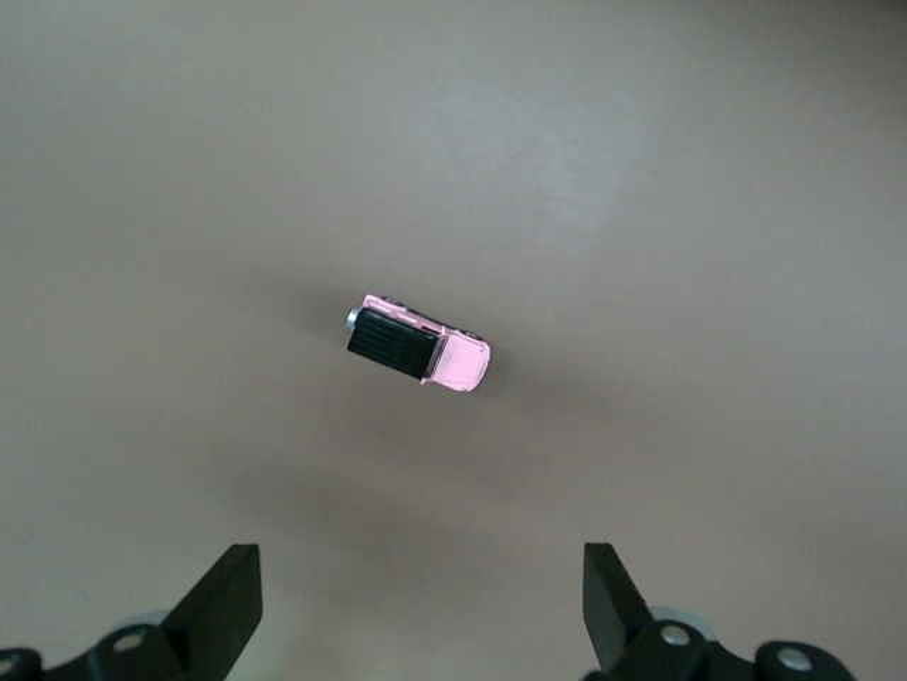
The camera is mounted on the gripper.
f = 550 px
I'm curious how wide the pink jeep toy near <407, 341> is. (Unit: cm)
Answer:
5.3 centimetres.
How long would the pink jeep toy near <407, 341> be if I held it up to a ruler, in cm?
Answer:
13.0 centimetres.
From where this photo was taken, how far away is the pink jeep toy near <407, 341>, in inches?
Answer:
18.4 inches.
